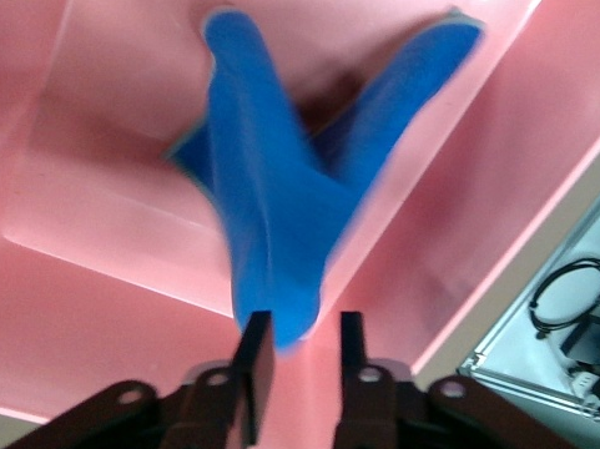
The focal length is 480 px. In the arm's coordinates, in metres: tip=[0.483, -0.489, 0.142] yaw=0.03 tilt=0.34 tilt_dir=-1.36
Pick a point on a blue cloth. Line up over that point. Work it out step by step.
Blue cloth: at (287, 190)
Going straight down, the gripper lands at: (304, 232)
Gap right in the image ≈ -0.006 m
Gap up in the image ≈ 0.021 m
Image right, in the arm's axes = (cos(yaw), sin(yaw)) = (cos(0.03), sin(0.03)) = (1.000, 0.030)
Image up, in the arm's axes = (-sin(yaw), cos(yaw)) = (-0.030, 1.000)
Move = gap right × image right + gap up × image up = -0.006 × (1.000, 0.030) + 0.021 × (-0.030, 1.000) = (-0.007, 0.021) m
Goal = tip + move = (0.483, -0.489) + (-0.007, 0.021) = (0.476, -0.468) m
Distance to move = √((-0.007)² + 0.021²) = 0.022 m
Lined up before moving (within 0.02 m)? 0.022 ≥ 0.02, so no
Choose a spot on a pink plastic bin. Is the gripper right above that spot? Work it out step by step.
Pink plastic bin: at (84, 277)
Going straight down, the gripper lands at: (304, 232)
Gap right in the image ≈ -0.142 m
Gap up in the image ≈ -0.076 m
Image right, in the arm's axes = (cos(yaw), sin(yaw)) = (cos(0.03), sin(0.03)) = (1.000, 0.030)
Image up, in the arm's axes = (-sin(yaw), cos(yaw)) = (-0.030, 1.000)
Move = gap right × image right + gap up × image up = -0.142 × (1.000, 0.030) + (-0.076) × (-0.030, 1.000) = (-0.140, -0.080) m
Goal = tip + move = (0.483, -0.489) + (-0.140, -0.080) = (0.343, -0.569) m
Distance to move = √((-0.140)² + (-0.080)²) = 0.161 m
Lined up (within 0.02 m)? 0.161 ≥ 0.02, so no
